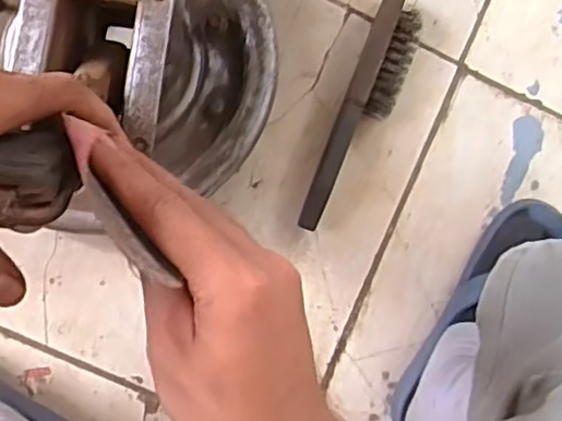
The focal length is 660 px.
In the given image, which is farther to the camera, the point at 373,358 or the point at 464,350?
the point at 373,358

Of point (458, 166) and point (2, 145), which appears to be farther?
point (458, 166)

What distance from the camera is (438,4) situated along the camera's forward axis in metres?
0.64

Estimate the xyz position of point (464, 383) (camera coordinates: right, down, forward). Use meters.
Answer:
(0.138, 0.128, 0.513)

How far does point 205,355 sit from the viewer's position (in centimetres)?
25.6

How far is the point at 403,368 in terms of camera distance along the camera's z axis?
644 millimetres

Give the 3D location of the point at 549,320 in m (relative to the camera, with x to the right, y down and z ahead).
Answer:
(0.173, 0.069, 0.433)

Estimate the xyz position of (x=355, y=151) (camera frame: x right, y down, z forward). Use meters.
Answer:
(0.071, -0.058, 0.628)

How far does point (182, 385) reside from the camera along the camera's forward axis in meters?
0.26

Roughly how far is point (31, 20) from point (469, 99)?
1.352 ft

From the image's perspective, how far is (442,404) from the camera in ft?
1.77

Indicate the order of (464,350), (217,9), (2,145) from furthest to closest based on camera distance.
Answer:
(217,9) → (464,350) → (2,145)

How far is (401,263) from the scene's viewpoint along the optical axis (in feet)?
2.12

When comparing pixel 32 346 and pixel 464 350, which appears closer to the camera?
pixel 464 350

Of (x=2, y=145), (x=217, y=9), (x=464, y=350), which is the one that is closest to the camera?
(x=2, y=145)

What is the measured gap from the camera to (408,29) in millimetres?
613

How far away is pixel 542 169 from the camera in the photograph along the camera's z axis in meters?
0.65

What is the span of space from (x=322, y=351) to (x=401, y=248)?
123 mm

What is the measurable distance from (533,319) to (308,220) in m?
0.23

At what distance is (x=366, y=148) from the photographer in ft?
2.06

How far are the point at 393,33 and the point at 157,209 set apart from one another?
407 mm

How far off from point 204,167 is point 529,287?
11.02 inches

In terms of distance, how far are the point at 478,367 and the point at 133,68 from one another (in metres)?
0.33
